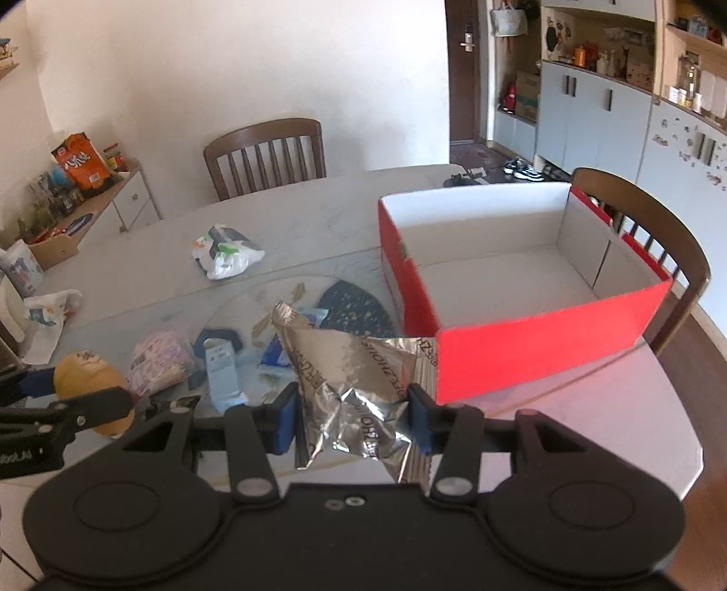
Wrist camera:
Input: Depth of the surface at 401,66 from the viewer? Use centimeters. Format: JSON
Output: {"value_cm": 105.2}
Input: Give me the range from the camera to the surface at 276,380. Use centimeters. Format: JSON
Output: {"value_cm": 34.1}
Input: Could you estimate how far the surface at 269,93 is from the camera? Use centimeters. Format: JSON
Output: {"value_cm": 103.6}
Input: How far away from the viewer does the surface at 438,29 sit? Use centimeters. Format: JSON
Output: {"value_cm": 94.8}
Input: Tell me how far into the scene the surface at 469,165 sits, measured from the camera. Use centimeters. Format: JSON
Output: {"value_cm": 250.2}
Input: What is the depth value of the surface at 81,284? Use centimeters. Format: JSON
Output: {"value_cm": 53.5}
